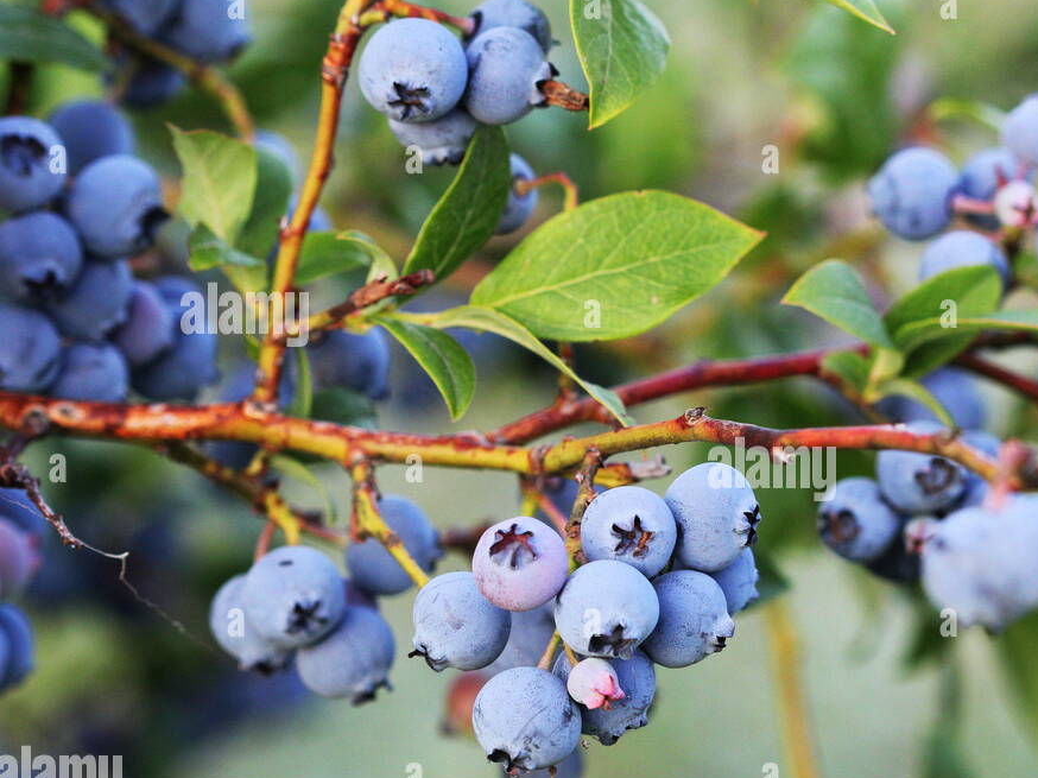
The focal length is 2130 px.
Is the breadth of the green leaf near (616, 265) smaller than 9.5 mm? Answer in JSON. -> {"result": false}
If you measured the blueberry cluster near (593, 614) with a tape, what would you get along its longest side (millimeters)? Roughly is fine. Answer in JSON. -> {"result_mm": 48}
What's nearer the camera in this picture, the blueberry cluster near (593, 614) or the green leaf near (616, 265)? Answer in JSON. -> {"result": "blueberry cluster"}
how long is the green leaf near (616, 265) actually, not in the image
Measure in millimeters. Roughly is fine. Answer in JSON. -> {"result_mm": 44}
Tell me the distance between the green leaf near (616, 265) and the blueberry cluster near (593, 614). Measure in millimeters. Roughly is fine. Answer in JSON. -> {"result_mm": 69}
